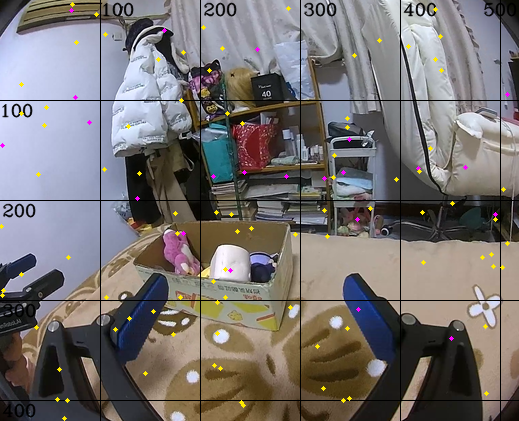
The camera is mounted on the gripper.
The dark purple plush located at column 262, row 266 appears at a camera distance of 30 cm.
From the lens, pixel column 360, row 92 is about 84 cm away.
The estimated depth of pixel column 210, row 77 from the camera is 94 cm.
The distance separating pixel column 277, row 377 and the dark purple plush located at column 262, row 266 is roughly 17 cm.
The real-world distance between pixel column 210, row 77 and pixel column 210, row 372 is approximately 120 cm.
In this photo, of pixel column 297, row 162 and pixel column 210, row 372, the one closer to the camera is pixel column 210, row 372.
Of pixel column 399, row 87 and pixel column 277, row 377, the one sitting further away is pixel column 399, row 87.
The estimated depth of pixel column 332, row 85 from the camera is 100 cm.
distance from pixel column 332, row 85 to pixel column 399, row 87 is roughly 61 cm
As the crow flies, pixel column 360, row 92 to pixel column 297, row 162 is 52 cm.
